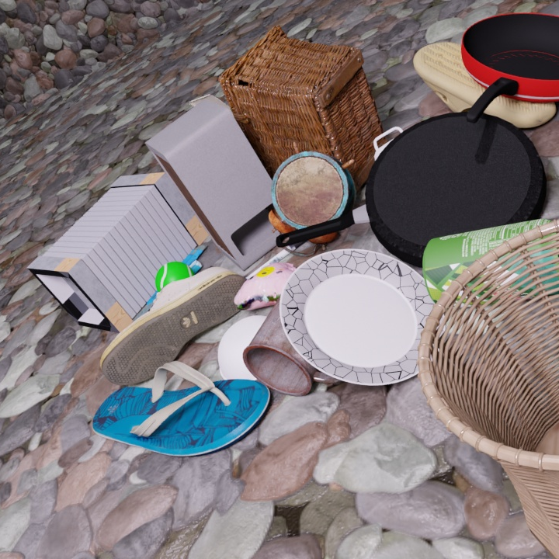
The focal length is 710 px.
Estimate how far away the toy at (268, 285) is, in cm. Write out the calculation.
Edges: (281, 262), (247, 310)
Real size across the line of sight ≈ 8.2 cm
Apparent size = √((281 - 247)² + (310 - 262)²) = 59 px
Depth = focal length · real size / apparent size = 710 · 8.2 / 59 = 98.7 cm
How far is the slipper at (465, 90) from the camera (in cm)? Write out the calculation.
Edges: (417, 51), (538, 126)
Real size across the line of sight ≈ 21.8 cm
Apparent size = √((538 - 417)² + (126 - 51)²) = 142 px
Depth = focal length · real size / apparent size = 710 · 21.8 / 142 = 109.0 cm
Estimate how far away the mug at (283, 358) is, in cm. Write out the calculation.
Edges: (274, 305), (336, 383)
Real size across the line of sight ≈ 11.8 cm
Apparent size = √((336 - 274)² + (383 - 305)²) = 100 px
Depth = focal length · real size / apparent size = 710 · 11.8 / 100 = 83.8 cm
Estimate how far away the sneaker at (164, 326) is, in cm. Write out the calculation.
Edges: (106, 377), (240, 274)
Real size across the line of sight ≈ 24.7 cm
Apparent size = √((240 - 106)² + (377 - 274)²) = 169 px
Depth = focal length · real size / apparent size = 710 · 24.7 / 169 = 103.8 cm
